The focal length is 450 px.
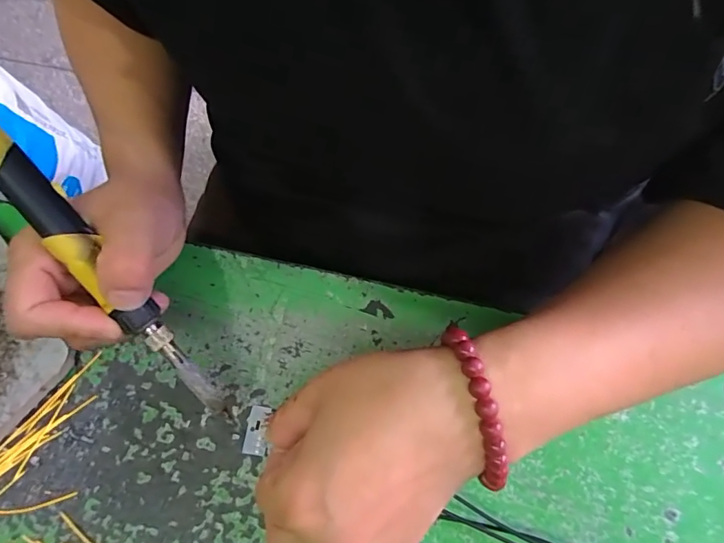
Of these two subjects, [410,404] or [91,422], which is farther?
[91,422]

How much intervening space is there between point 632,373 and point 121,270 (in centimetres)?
21.5

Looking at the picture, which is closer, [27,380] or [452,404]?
[452,404]

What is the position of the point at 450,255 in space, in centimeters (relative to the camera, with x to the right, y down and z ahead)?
(5.9, -1.1, 31.3)

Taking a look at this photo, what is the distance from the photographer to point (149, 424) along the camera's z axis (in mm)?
245

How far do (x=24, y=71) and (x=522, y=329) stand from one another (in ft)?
5.26

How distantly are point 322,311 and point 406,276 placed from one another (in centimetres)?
7.9

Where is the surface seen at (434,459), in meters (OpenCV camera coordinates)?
(0.027, 0.070, 0.171)

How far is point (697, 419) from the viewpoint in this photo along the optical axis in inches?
10.00

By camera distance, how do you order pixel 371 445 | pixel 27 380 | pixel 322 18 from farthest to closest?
pixel 322 18, pixel 27 380, pixel 371 445

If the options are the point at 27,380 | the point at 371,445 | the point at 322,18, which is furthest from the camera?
the point at 322,18

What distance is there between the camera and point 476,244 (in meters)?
0.30

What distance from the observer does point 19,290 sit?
0.618ft

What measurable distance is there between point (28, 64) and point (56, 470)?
148.8 centimetres

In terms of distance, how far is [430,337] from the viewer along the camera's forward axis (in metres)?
0.27

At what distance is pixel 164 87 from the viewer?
0.941ft

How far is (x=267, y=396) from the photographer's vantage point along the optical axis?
25.2 centimetres

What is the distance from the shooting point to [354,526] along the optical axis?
16.8 centimetres

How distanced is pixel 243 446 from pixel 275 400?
0.095 ft

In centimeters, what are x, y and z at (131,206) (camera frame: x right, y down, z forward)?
(-11.0, -3.1, 21.0)

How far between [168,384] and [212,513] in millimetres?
73

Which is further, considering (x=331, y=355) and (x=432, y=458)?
(x=331, y=355)

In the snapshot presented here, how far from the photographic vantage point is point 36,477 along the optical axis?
23.2cm
